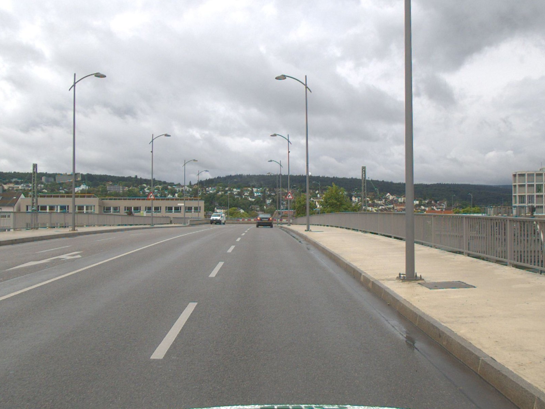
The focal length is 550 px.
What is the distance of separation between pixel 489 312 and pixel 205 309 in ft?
13.2

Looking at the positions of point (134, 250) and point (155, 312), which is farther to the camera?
point (134, 250)

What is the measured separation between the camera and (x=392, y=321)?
778 centimetres

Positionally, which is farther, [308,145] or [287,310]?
[308,145]

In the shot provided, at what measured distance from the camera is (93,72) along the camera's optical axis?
31590 millimetres

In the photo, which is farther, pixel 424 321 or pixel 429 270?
pixel 429 270

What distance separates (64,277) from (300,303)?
5210mm

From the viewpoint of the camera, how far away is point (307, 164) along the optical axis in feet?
103

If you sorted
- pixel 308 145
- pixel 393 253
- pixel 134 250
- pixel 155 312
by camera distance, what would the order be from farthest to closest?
pixel 308 145 > pixel 134 250 > pixel 393 253 > pixel 155 312

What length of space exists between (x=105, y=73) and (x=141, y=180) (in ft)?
74.6

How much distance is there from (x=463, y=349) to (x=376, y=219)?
19.0 m

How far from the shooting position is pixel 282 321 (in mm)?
7614

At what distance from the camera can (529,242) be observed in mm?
10468

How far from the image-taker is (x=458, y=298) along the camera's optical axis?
27.6ft

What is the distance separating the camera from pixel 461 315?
7.21 m

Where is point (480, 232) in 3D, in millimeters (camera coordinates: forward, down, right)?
(12829, 622, 4871)

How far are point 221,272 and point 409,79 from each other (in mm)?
5715

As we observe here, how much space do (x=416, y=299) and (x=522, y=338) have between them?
257cm

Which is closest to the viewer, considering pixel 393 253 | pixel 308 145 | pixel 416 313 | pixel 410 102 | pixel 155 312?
pixel 416 313

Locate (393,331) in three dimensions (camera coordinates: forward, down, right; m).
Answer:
(7.16, 1.57, 1.58)

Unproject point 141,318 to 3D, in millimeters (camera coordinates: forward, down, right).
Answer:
(7639, 1503, -1814)

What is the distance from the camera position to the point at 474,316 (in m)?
7.19

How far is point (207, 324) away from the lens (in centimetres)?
733
